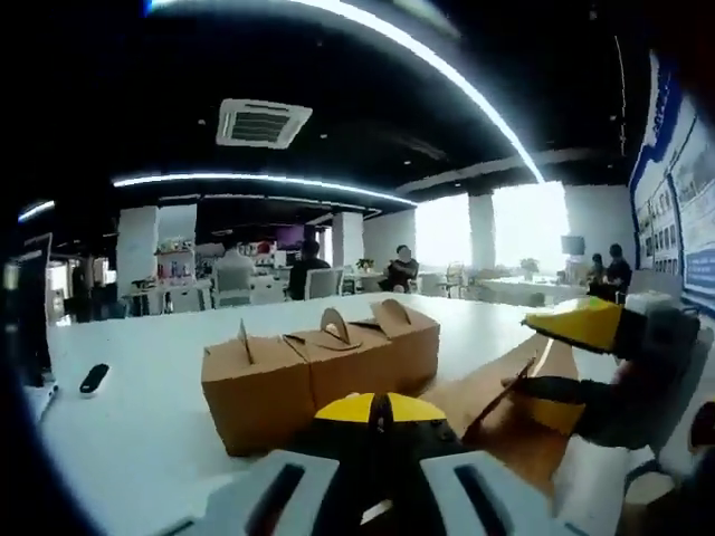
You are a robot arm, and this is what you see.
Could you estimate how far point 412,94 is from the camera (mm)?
Approximately 1843 mm.

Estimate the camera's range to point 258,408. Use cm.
Approximately 16.3 cm.

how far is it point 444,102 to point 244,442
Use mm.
Approximately 2996 mm.

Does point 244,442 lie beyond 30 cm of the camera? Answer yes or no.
No.

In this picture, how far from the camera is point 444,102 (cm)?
Approximately 195.4 cm.

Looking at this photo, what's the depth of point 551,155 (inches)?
Approximately 98.5 in.

